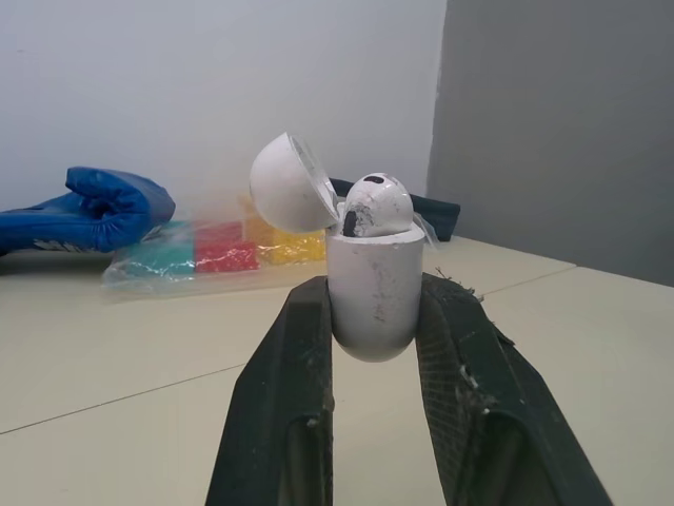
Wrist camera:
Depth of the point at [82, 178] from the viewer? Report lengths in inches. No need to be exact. Roughly 18 in from the viewpoint.
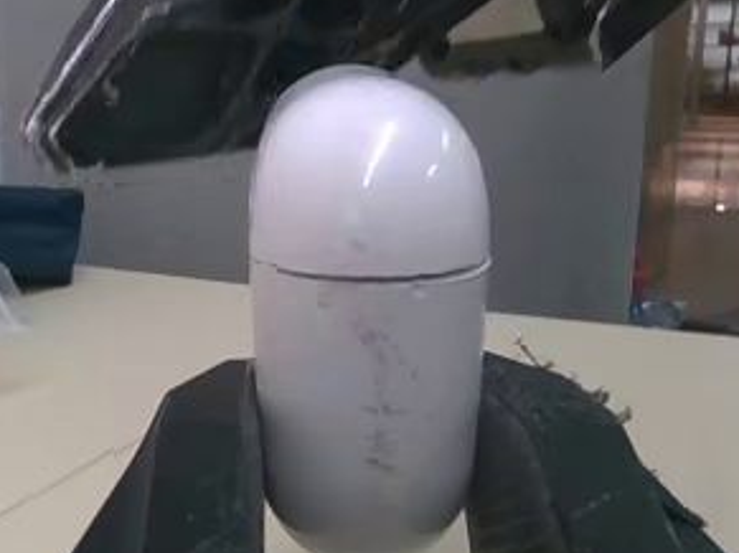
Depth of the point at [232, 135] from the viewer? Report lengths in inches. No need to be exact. Roughly 5 in from the viewpoint.
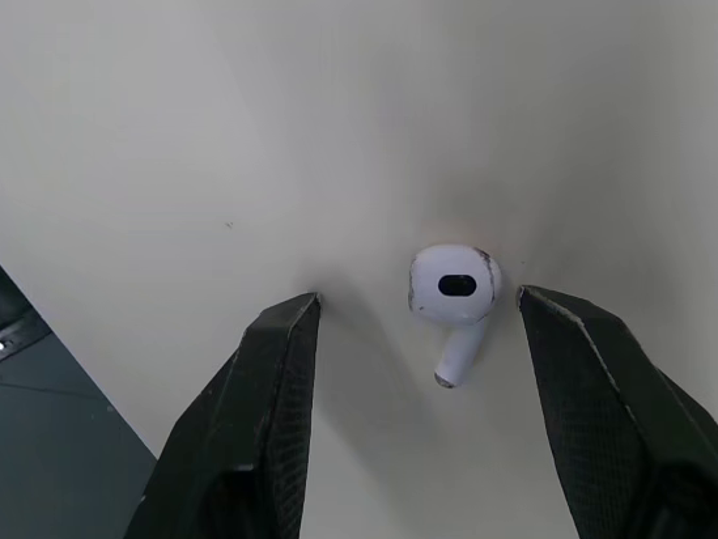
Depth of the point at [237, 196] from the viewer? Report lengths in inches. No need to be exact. Roughly 4 in from the viewpoint.
